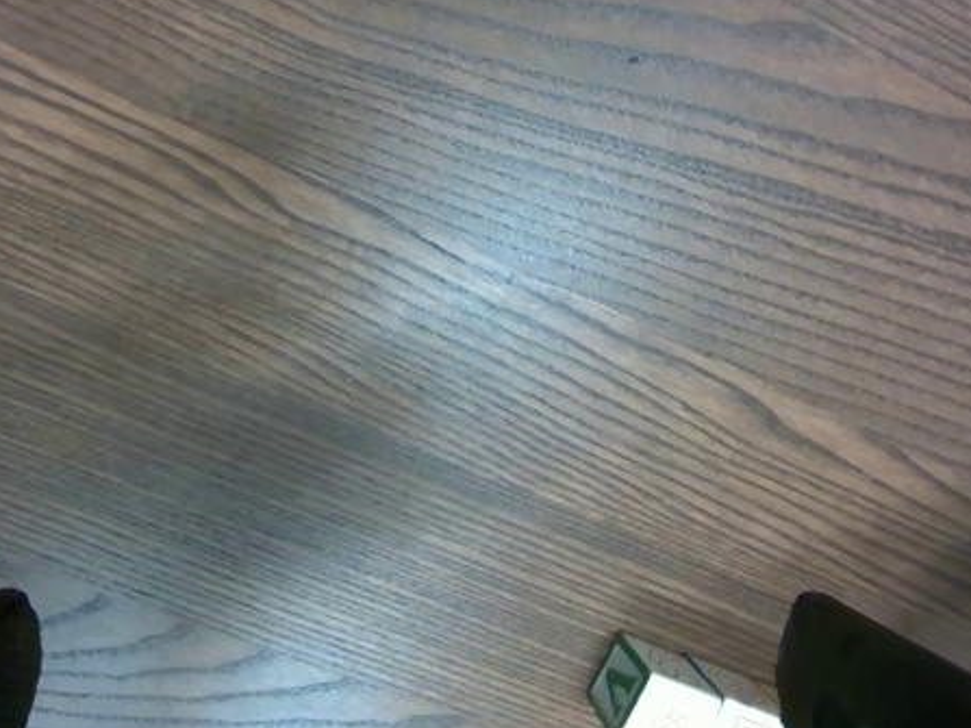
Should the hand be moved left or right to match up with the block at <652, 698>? Right, no doubt.
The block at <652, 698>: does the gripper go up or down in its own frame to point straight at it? You'd move down.
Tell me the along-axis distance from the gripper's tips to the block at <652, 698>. 10 cm or so.
